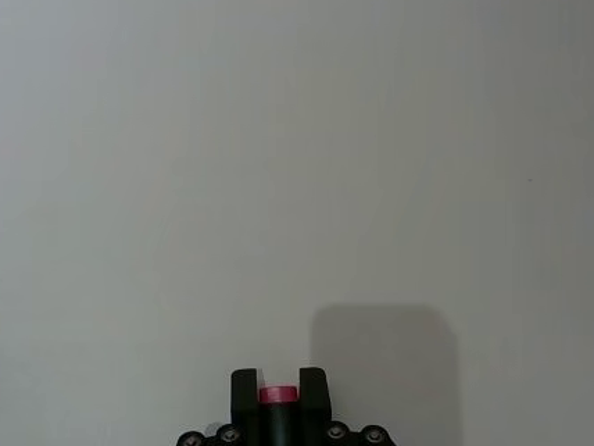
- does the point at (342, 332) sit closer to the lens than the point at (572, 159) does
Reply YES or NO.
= YES
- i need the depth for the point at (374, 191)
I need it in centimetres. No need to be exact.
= 22
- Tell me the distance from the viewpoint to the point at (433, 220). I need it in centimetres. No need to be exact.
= 22
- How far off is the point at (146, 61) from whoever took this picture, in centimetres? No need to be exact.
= 23
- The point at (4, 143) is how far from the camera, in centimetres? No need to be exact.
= 21
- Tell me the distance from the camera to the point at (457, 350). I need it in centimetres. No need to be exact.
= 20
